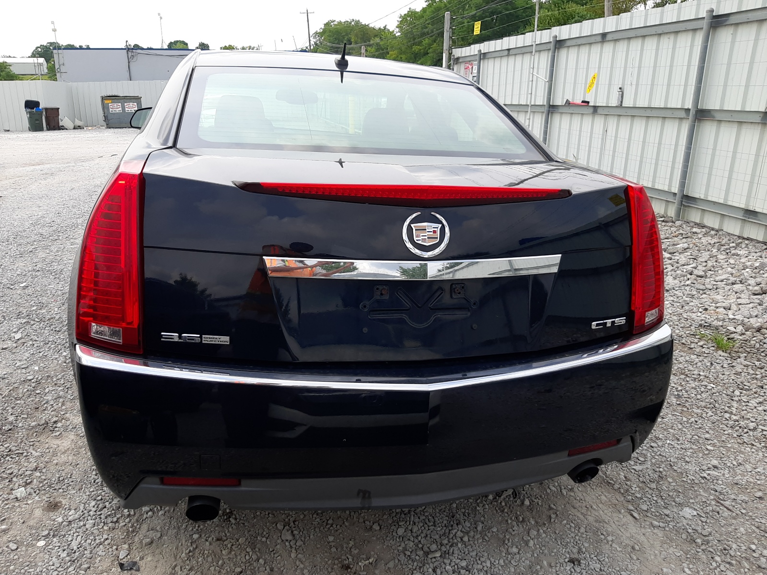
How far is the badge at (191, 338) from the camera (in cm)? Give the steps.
Endpoints: (161, 336), (229, 340)
Physical size: about 15.9 cm
Size in the image = sqrt((229 - 161)^2 + (340 - 336)^2) = 68 px
Focal length: about 580 px
Depth = focal length * physical size / size in the image = 580 * 15.9 / 68 = 135.6 cm
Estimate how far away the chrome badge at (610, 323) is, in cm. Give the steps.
Endpoints: (591, 325), (626, 320)
Physical size: about 9.8 cm
Size in the image = sqrt((626 - 591)^2 + (325 - 320)^2) = 35 px
Depth = focal length * physical size / size in the image = 580 * 9.8 / 35 = 162.4 cm
